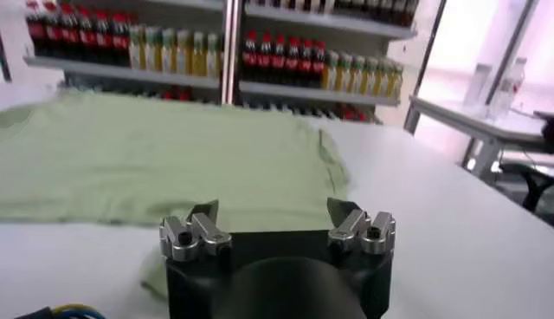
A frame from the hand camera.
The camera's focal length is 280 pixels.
Which is at a greater distance from the camera, pixel (318, 29) or pixel (126, 145)? Pixel (318, 29)
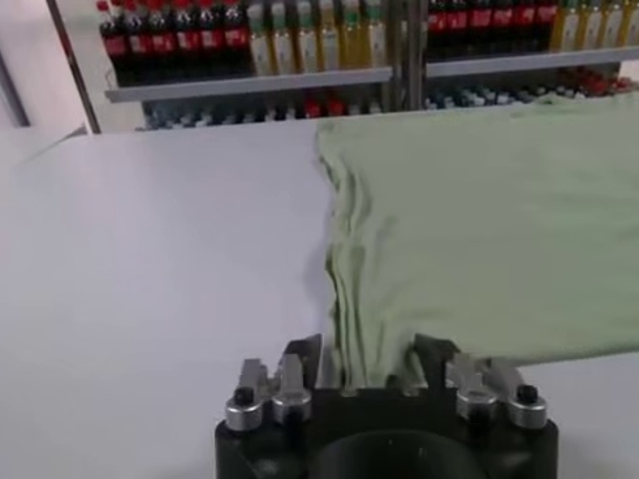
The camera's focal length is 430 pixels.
Which is at a greater distance from the camera, pixel (91, 206) or pixel (24, 401)? Pixel (91, 206)
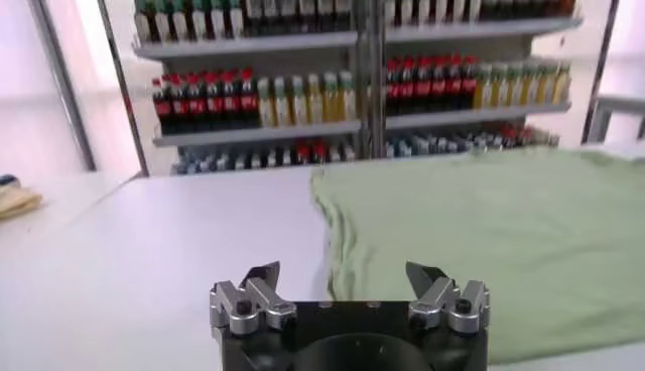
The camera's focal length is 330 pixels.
Which is at a greater distance from the camera, pixel (53, 28) or pixel (612, 97)? Pixel (53, 28)
